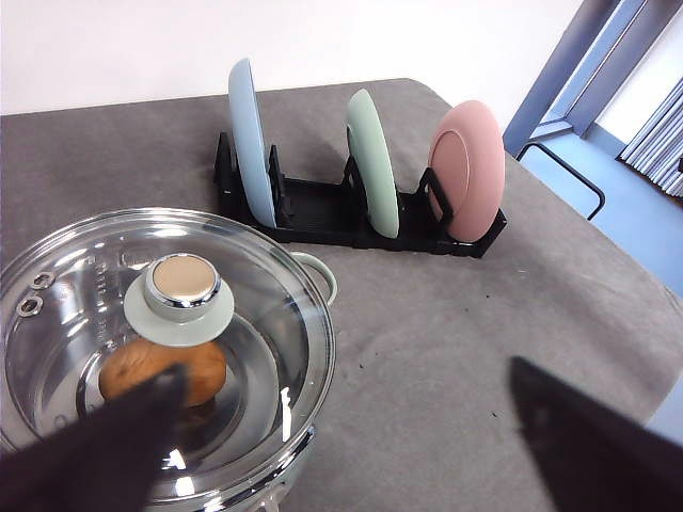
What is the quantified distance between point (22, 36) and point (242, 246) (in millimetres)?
433

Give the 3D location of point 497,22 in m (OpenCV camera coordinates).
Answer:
(0.364, -0.595, 1.246)

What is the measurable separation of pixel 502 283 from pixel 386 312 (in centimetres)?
21.9

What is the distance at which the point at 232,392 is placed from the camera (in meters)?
0.449

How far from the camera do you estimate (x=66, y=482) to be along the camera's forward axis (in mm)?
76

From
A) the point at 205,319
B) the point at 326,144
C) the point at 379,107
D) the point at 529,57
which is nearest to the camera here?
the point at 205,319

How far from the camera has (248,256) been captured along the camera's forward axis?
44.0 centimetres

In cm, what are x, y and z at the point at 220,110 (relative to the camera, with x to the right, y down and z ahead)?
(-22.6, -24.3, 81.5)

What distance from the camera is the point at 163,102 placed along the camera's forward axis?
0.779m

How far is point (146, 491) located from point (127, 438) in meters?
0.016

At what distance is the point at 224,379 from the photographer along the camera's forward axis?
40.2cm

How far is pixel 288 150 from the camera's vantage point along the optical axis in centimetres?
80.0

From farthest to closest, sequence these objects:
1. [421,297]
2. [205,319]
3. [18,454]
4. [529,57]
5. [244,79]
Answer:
1. [529,57]
2. [421,297]
3. [244,79]
4. [205,319]
5. [18,454]

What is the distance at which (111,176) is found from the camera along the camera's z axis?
0.631m

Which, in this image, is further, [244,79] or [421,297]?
[421,297]

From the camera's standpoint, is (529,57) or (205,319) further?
(529,57)

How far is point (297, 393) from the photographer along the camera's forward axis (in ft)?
1.219

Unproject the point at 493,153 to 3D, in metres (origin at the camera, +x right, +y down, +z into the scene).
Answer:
(0.172, -0.128, 0.605)

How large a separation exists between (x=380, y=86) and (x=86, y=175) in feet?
2.199

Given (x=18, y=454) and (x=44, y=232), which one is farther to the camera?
(x=44, y=232)

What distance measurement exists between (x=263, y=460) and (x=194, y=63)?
0.667m

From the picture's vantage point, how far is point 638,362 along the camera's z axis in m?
0.713

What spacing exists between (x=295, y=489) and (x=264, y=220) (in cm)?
30.0
